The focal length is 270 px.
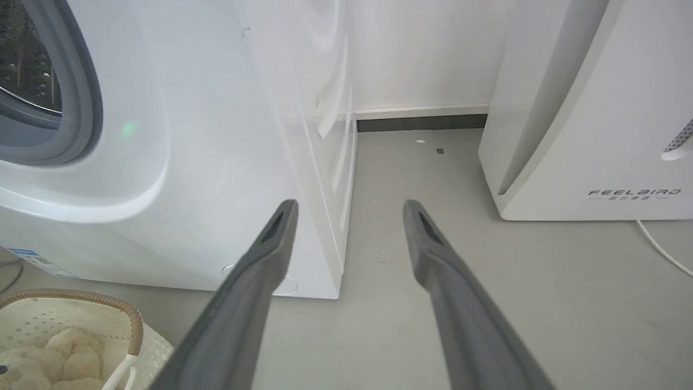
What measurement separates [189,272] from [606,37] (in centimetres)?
60.9

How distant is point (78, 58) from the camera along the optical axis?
0.191m

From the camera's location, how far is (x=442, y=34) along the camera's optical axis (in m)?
0.578

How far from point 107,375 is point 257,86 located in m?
0.526

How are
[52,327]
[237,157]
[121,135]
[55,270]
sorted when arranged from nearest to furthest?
[237,157], [121,135], [52,327], [55,270]

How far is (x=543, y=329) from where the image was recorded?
0.391 m

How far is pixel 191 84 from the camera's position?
6.97 inches

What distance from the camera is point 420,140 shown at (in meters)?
0.739

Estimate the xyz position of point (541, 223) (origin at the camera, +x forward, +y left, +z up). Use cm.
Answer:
(51.1, -38.4, -6.0)

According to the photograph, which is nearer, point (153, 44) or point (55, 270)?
point (153, 44)

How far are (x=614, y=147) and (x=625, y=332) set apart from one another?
273 millimetres

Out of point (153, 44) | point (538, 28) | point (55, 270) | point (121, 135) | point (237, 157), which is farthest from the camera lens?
point (55, 270)

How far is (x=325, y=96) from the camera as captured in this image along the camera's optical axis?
33.9cm

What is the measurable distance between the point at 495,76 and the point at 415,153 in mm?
256

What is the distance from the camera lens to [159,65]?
17.0cm

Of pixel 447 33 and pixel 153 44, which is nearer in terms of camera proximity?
pixel 153 44

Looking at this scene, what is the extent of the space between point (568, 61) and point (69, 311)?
778 millimetres

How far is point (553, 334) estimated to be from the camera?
15.15 inches

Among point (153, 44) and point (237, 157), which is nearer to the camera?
point (153, 44)

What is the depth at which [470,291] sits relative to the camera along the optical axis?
0.070m

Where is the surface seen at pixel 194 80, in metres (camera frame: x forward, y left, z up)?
(0.175, 0.100, 0.075)

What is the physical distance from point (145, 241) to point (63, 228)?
125mm

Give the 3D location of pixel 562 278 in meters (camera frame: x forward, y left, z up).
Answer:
(0.437, -0.367, -0.144)
